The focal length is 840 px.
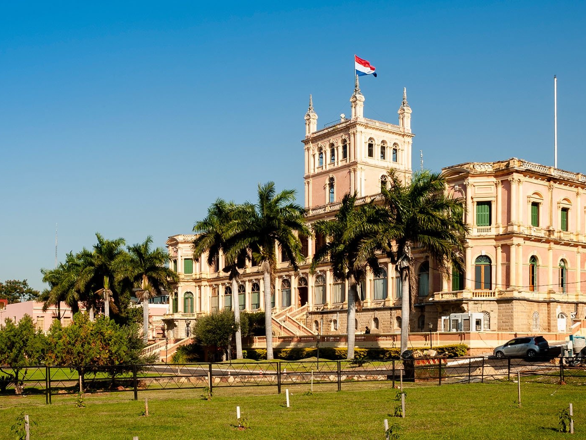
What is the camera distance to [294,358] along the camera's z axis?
58198 millimetres

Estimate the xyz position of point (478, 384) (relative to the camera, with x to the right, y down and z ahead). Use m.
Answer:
(6.70, 5.93, 30.86)

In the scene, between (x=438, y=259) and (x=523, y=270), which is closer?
(x=438, y=259)

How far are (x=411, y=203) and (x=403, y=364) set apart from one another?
47.1 ft

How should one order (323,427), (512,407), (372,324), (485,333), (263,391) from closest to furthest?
(323,427) < (512,407) < (263,391) < (485,333) < (372,324)

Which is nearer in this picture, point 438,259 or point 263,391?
point 263,391

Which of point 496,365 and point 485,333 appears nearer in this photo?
point 496,365

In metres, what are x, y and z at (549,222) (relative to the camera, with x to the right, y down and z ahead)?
(18.03, 0.18, 60.25)

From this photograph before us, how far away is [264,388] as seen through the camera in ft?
102

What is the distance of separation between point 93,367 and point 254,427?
9392 mm

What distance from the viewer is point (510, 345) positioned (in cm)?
4704

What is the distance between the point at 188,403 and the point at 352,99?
57.5m

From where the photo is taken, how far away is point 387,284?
66245 mm

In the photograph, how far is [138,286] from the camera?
65.3 m

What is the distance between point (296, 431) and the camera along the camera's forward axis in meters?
17.7

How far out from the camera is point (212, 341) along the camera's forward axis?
201 feet

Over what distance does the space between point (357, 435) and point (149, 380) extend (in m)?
19.3

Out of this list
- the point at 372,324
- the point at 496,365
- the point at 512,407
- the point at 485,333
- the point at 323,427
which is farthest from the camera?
the point at 372,324

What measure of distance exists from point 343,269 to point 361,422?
2987 cm

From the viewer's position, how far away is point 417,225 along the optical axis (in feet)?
151

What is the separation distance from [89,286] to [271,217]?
20.6 meters

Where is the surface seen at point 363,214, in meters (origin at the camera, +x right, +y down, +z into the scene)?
(3.98, -0.31, 47.75)

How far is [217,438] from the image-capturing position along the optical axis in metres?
16.7
